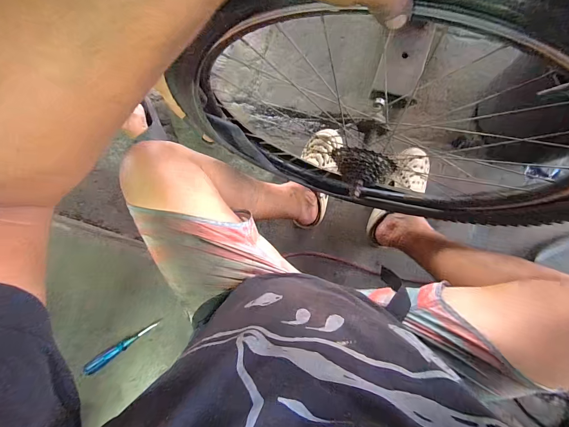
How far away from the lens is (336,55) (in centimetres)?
97.3

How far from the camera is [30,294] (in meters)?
0.185

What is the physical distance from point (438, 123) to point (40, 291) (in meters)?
1.031

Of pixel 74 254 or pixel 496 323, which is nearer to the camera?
pixel 496 323

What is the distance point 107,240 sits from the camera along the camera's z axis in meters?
0.750

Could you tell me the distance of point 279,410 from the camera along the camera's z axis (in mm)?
225

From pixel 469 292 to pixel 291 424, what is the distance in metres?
0.421

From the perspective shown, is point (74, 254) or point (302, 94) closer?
point (74, 254)

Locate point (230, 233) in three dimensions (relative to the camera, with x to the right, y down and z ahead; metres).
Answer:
(-0.095, 0.035, 0.524)

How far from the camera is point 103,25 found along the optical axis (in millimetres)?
138

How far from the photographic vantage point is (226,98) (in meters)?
1.016

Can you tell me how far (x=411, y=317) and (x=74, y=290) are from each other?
0.757 meters

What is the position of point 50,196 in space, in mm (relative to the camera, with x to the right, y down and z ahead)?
(-152, -11, 193)

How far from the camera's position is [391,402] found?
0.883ft

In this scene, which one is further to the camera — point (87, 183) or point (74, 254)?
point (87, 183)

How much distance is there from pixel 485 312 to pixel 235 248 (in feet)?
1.398

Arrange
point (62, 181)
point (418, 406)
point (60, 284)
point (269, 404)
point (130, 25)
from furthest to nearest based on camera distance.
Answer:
point (60, 284) > point (418, 406) > point (269, 404) > point (62, 181) > point (130, 25)

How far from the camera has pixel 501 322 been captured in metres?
0.469

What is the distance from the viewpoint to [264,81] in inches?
39.30

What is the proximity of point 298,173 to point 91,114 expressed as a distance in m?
0.570

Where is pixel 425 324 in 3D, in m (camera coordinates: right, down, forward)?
(0.224, 0.176, 0.471)

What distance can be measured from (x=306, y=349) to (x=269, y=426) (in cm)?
9.8

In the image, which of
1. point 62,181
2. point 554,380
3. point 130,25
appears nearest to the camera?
point 130,25
